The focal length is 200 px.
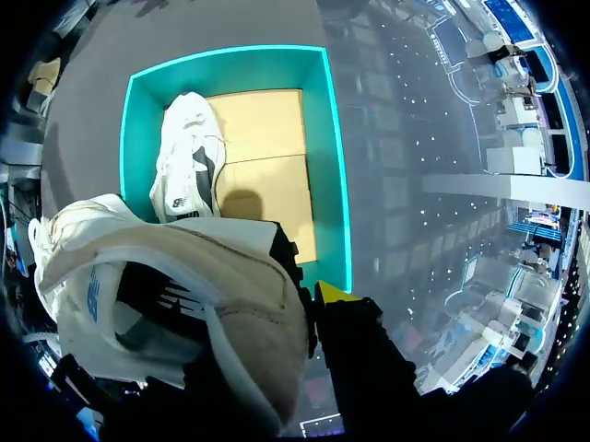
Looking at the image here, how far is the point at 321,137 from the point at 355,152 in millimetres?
143

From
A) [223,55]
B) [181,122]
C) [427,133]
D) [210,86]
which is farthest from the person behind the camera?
[427,133]

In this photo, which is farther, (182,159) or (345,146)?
(345,146)

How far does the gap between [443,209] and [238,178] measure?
57.4 centimetres

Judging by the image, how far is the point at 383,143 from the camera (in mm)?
406

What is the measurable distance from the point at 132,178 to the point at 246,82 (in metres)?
0.248

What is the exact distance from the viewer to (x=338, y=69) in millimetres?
360

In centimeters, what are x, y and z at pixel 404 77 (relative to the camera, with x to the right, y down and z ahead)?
(29.8, -38.3, 39.9)

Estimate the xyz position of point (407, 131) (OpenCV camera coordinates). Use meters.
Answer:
(0.277, -0.209, 0.418)

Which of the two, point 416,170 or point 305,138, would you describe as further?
point 416,170

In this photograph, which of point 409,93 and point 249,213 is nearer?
point 249,213

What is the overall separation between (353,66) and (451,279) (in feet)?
2.545

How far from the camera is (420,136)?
1.411ft

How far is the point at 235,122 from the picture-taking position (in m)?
0.325

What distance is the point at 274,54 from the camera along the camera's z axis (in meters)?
0.214

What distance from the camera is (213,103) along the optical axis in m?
0.308

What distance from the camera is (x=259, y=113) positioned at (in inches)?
13.10

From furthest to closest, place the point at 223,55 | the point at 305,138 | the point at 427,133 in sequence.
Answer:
the point at 427,133, the point at 305,138, the point at 223,55

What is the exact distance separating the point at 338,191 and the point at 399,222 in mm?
279

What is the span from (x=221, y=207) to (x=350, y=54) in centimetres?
47.3

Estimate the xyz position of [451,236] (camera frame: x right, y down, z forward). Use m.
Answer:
(0.508, 0.080, 0.507)

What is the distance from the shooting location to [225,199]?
341 mm

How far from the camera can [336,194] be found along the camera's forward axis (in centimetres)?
25.9
